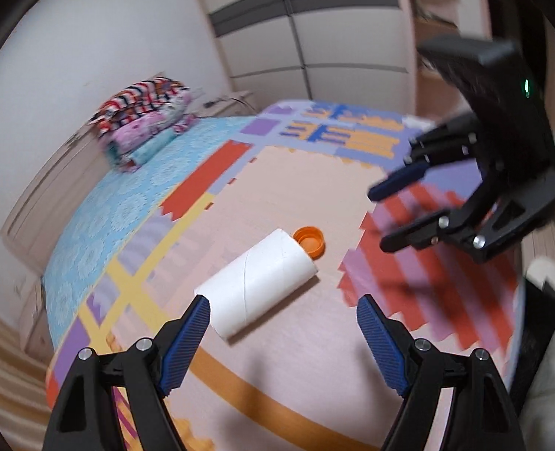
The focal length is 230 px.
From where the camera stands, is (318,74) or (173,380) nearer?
(173,380)

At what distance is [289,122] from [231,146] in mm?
117

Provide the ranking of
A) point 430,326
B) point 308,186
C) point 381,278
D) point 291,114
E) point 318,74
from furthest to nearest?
1. point 318,74
2. point 291,114
3. point 308,186
4. point 381,278
5. point 430,326

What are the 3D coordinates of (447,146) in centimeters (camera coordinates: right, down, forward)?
(13.4, -6.5, 13.6)

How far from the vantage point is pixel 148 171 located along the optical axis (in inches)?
43.69

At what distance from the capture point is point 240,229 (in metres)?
0.256

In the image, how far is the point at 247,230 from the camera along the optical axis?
9.94 inches

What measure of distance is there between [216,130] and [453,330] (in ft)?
4.504

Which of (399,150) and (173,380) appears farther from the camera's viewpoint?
(399,150)

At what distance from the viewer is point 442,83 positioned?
1231mm

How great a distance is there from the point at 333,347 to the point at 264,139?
13.13 inches

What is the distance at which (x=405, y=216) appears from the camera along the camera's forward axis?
0.216 metres

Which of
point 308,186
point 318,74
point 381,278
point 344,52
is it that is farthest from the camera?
point 318,74

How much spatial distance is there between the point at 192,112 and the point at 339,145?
197.0 cm

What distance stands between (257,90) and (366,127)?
6.566 ft

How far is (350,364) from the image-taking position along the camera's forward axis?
143 mm

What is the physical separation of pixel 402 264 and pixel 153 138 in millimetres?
1491

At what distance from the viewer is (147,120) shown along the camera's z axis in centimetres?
112.6

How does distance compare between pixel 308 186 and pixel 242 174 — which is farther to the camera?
pixel 242 174

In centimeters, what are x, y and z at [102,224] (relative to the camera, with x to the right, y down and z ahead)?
(-90.1, -1.9, 91.7)

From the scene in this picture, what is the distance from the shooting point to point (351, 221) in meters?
0.228

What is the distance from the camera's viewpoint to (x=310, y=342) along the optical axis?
162 mm

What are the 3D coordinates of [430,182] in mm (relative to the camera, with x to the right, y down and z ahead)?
(192, -58, 237)
